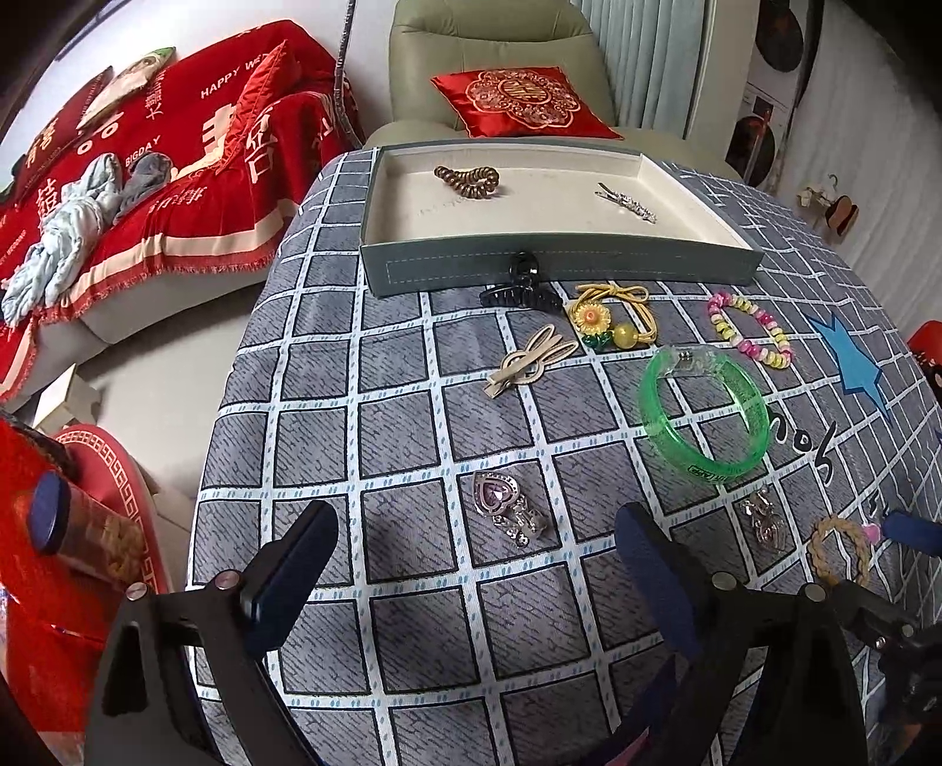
Looking at the heart-shaped crystal clip @ column 503, row 503, would the red cushion @ column 518, row 103 have to come closer to the camera or go farther from it to end up there? Answer in JSON. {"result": "closer"}
Is the red cushion @ column 518, row 103 positioned nearer to the camera than the silver star clip @ column 627, row 202, or farther away from it? Answer with closer or farther. Answer in JSON. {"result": "farther"}
To get to the heart-shaped crystal clip @ column 503, row 503, which way along the depth axis does the grey tray @ column 560, row 260 move, closer to the camera or farther from it? Answer in JSON. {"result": "closer"}
